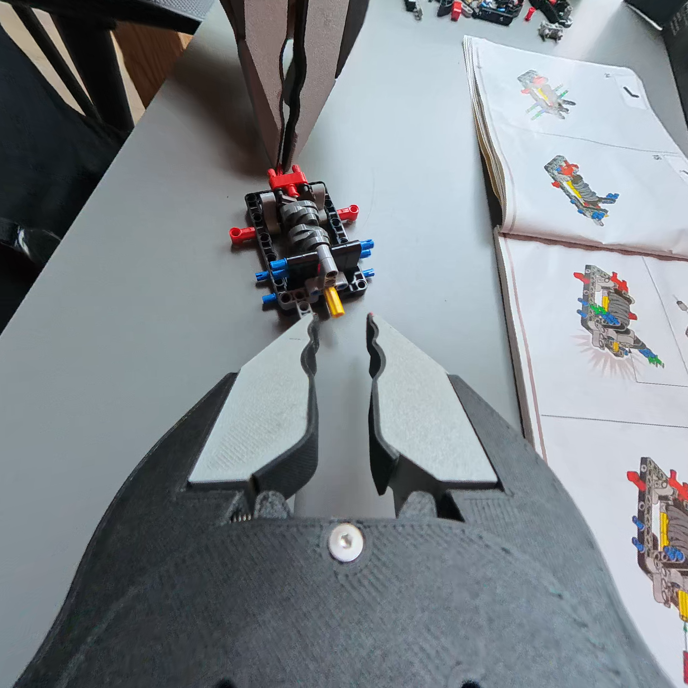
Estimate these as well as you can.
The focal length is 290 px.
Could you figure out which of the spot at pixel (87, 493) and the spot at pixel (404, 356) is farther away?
the spot at pixel (87, 493)

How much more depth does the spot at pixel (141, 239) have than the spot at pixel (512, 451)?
11.2 centimeters

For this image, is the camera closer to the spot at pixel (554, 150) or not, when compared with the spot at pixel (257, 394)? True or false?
false

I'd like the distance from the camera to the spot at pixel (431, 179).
23.0 centimeters

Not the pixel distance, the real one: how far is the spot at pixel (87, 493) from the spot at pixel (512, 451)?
17.6 centimeters

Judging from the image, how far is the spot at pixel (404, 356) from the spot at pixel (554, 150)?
27.9 centimeters

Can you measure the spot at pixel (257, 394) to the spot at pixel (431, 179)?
22.7 centimeters

